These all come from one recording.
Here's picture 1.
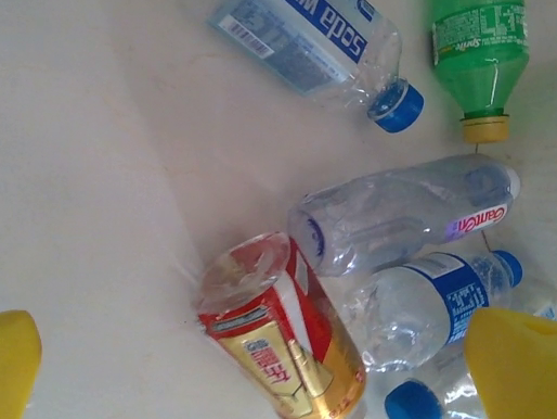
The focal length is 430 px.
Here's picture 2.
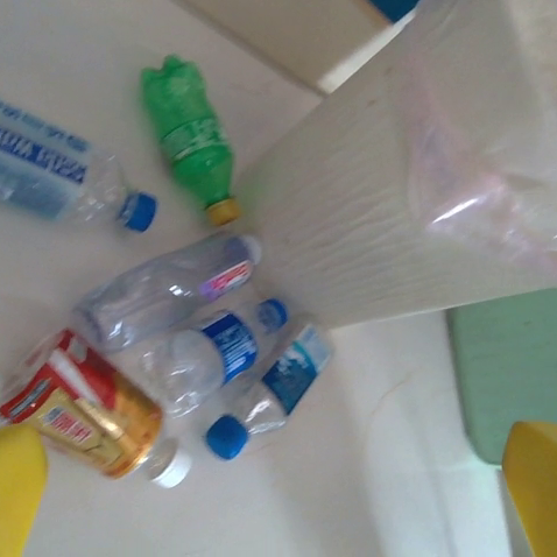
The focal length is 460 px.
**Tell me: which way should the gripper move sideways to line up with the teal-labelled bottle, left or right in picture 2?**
Left

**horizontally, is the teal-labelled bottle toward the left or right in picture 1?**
Right

